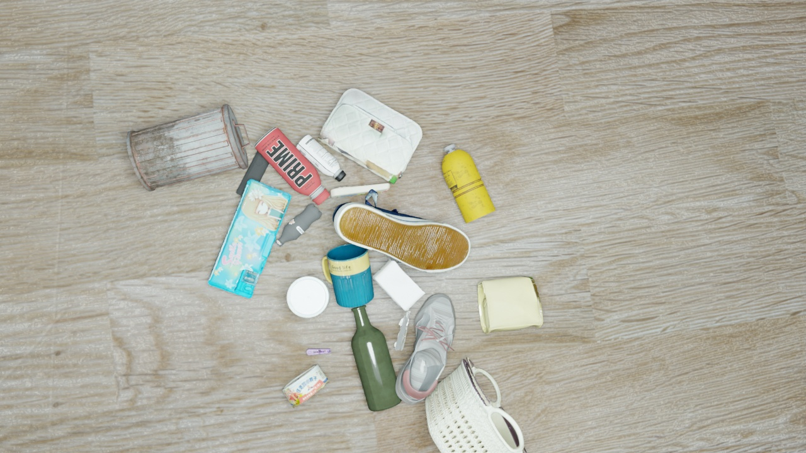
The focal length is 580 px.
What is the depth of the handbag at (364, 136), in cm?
120.5
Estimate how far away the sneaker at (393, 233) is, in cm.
116.1
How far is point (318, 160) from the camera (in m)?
1.185
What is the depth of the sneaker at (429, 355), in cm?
114.7
